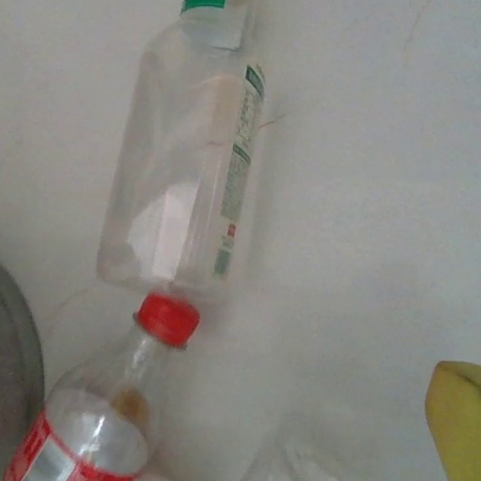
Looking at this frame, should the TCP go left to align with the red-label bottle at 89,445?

Yes.

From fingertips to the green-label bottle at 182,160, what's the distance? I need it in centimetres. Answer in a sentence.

The green-label bottle at 182,160 sits 14.9 cm from the gripper's fingertips.

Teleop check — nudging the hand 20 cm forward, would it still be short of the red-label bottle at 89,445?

No.

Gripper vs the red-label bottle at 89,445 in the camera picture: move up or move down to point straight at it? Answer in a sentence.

For pointing at the red-label bottle at 89,445, the required shift in the wrist image is down.

